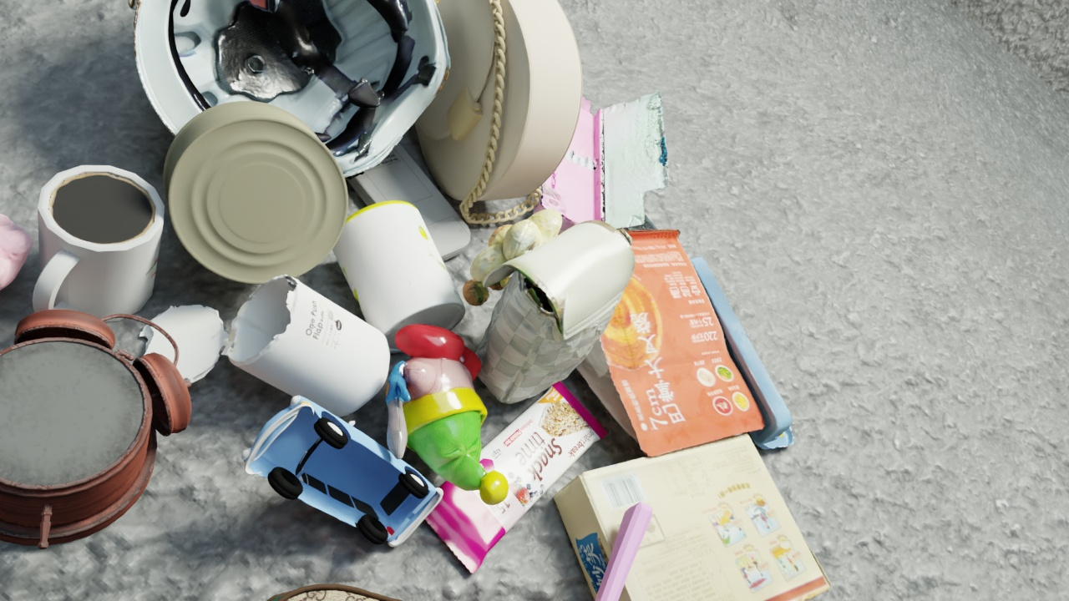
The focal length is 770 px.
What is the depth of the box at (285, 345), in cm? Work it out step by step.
Opposite edges: (154, 317), (388, 371)
Real size ≈ 18.0 cm
Size in the image = √((388 - 154)² + (371 - 317)²) = 240 px
Depth = focal length · real size / size in the image = 770 · 18.0 / 240 = 57.8 cm
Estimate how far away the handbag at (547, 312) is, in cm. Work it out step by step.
Opposite edges: (479, 357), (634, 254)
Real size ≈ 15.7 cm
Size in the image = √((634 - 479)² + (357 - 254)²) = 186 px
Depth = focal length · real size / size in the image = 770 · 15.7 / 186 = 65.0 cm
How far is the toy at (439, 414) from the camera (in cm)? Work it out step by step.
Opposite edges: (447, 329), (488, 504)
Real size ≈ 13.8 cm
Size in the image = √((488 - 447)² + (504 - 329)²) = 180 px
Depth = focal length · real size / size in the image = 770 · 13.8 / 180 = 59.0 cm
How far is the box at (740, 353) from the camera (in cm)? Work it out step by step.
Opposite edges: (702, 258), (767, 449)
Real size ≈ 21.7 cm
Size in the image = √((767 - 702)² + (449 - 258)²) = 202 px
Depth = focal length · real size / size in the image = 770 · 21.7 / 202 = 82.7 cm
